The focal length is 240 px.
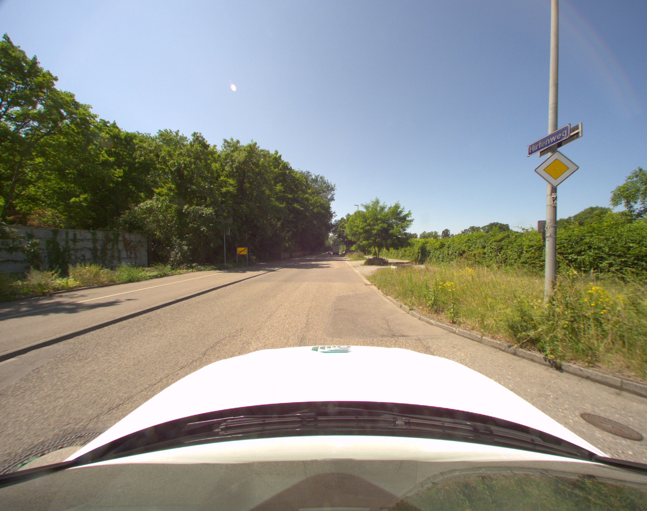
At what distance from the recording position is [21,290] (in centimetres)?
738

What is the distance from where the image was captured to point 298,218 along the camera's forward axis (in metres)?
39.9

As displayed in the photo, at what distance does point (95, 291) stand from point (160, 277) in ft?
14.5

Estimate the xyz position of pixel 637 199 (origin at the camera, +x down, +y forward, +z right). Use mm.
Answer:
(-2449, 10982, 14019)

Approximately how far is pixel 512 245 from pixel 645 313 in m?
10.1

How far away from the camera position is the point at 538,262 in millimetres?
9909

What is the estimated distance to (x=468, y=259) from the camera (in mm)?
14032

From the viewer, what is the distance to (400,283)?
768cm

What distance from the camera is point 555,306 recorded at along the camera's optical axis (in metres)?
3.44

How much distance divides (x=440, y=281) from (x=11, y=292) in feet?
40.4

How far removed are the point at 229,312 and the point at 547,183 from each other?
6710 millimetres

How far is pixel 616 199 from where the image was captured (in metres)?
10.8

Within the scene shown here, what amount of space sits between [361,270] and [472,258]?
8.27 metres

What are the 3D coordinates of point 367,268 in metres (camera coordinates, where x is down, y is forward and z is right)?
(1.25, 20.83, 3.42)

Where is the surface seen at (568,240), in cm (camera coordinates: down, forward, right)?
(-48, 895, 890)

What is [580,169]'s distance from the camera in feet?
12.1

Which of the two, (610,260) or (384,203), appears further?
(384,203)

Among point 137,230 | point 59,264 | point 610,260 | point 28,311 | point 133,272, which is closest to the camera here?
point 28,311

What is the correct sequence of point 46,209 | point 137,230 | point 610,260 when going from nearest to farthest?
point 610,260
point 137,230
point 46,209

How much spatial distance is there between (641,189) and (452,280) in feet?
38.2

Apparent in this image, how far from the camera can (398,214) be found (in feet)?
77.1

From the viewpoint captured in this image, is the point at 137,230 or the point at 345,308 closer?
the point at 345,308

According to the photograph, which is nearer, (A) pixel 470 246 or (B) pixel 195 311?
(B) pixel 195 311
